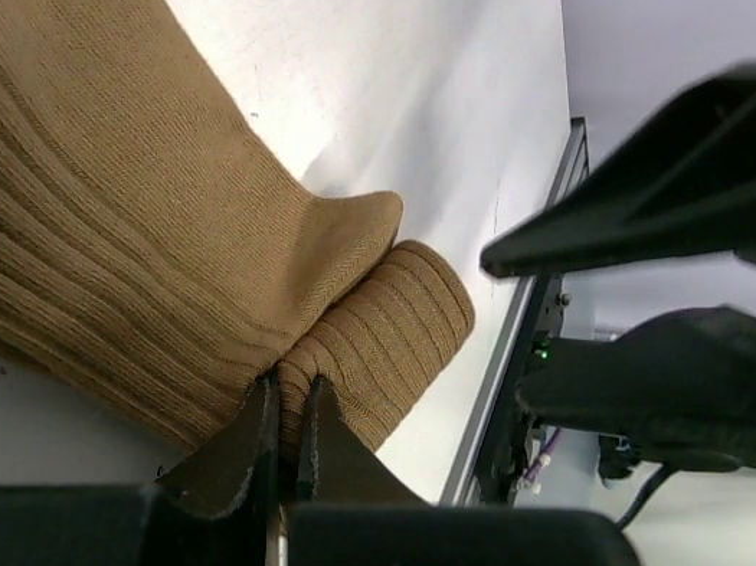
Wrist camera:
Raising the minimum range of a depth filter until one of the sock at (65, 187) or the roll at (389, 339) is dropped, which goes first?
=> The sock.
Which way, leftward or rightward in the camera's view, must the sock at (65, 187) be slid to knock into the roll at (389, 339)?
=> Rightward.
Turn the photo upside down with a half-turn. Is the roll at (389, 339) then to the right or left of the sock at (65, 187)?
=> Left.
